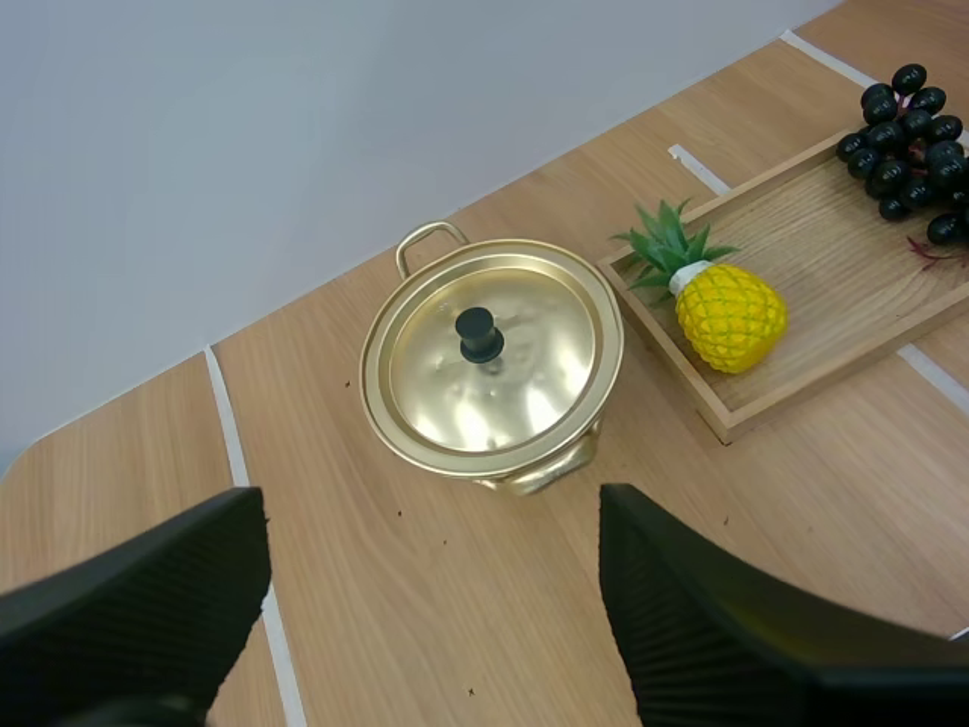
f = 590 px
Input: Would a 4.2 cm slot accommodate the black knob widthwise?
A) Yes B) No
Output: A
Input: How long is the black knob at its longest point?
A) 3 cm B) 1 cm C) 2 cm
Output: A
